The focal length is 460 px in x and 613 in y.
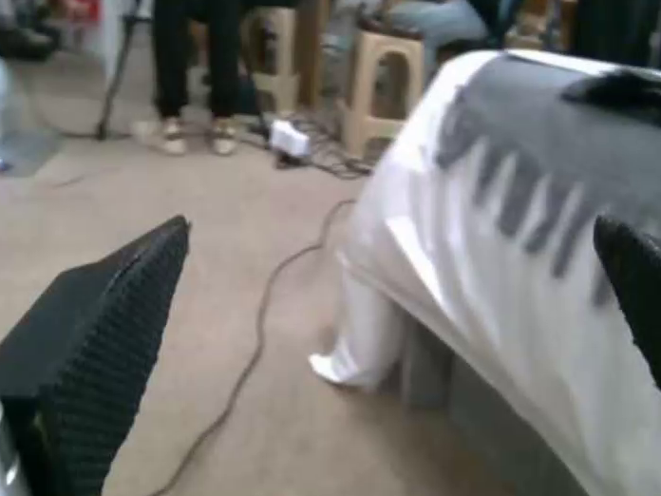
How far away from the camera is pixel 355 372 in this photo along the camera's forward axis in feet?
3.12

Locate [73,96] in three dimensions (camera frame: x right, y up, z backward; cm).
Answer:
(-119.9, 53.3, -218.2)

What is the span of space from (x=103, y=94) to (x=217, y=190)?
3.374 feet

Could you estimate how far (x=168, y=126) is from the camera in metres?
1.86

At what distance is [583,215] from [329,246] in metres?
0.98

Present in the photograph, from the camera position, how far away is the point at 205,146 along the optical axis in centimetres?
196.6

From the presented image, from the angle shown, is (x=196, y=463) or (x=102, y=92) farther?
(x=102, y=92)

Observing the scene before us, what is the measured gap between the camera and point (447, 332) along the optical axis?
73.6cm

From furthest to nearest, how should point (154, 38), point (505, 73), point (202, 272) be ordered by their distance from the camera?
point (154, 38) > point (202, 272) > point (505, 73)

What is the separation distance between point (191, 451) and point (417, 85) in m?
1.62

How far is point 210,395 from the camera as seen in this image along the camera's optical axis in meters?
0.92

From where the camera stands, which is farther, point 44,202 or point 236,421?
point 44,202

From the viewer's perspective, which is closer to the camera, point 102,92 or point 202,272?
point 202,272

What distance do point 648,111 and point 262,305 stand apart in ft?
2.90

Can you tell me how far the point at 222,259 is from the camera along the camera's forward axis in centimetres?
130.9

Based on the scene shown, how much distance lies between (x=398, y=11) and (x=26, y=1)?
2.21m

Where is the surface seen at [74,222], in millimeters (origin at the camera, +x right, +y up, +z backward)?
(-729, 56, -1345)

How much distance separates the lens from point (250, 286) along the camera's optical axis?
1.23m

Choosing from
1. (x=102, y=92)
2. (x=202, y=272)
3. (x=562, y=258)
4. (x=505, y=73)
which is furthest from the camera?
(x=102, y=92)

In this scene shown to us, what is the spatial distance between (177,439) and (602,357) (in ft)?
2.21

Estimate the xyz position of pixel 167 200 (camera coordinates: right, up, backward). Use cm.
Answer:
(-52.9, 11.7, -152.7)

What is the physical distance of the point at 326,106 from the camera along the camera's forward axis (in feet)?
8.81

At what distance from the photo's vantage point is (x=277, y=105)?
7.966 ft
